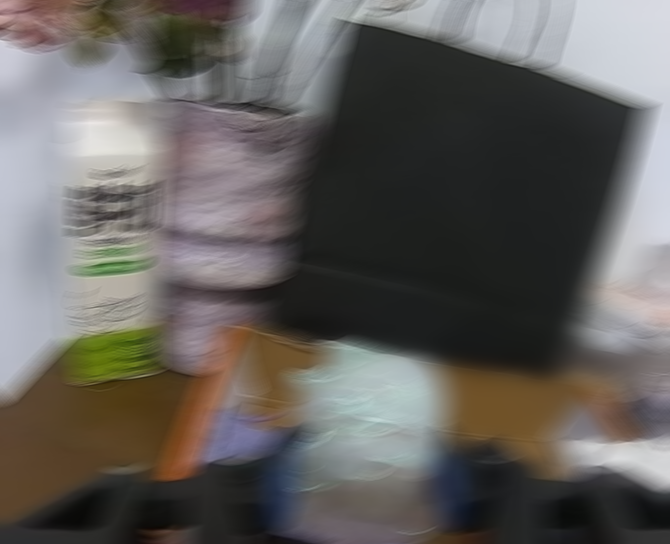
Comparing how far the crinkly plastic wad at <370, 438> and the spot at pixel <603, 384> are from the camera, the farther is the spot at pixel <603, 384>.
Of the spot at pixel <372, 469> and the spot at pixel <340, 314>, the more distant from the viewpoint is the spot at pixel <340, 314>.
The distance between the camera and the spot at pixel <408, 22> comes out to 43.2 cm.
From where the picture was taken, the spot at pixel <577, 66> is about 43.3 cm away.
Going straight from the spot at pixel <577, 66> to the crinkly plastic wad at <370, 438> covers 46.5 cm.
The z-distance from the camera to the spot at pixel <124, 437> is 33.8 cm.
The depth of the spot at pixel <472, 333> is 40.7 cm.
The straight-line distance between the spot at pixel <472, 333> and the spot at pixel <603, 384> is 16.6 cm.
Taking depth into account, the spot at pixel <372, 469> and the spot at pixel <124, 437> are 28.5 cm apart.
